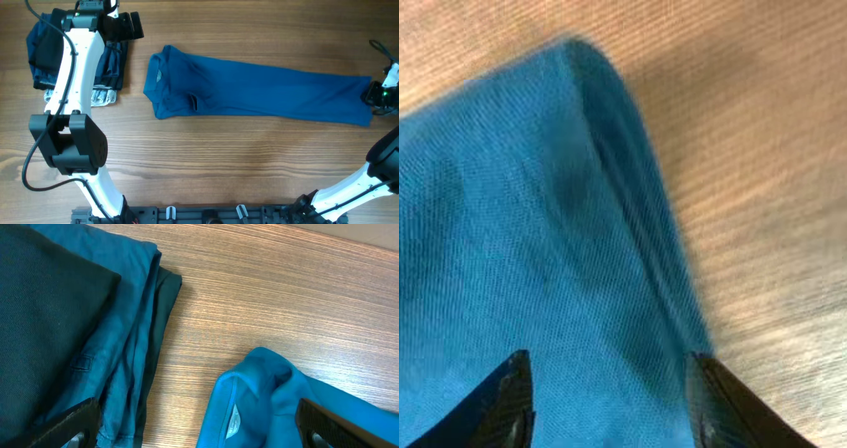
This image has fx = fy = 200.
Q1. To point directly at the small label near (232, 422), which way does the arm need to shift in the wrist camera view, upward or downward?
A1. Head down to aim at the small label near (232, 422).

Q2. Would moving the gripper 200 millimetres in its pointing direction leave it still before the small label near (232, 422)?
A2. no

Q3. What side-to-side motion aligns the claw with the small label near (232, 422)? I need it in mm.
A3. Estimate: 43 millimetres to the right.

